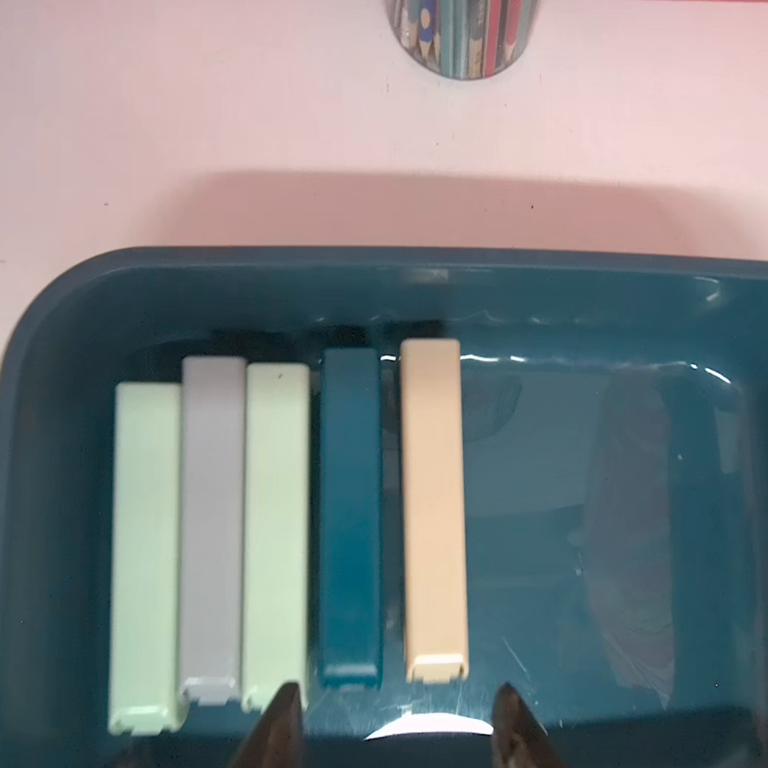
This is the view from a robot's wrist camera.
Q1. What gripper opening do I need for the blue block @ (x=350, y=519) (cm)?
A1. 2.8cm.

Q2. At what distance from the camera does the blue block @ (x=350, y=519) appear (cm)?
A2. 22.1cm.

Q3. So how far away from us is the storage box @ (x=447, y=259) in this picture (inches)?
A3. 7.6in.

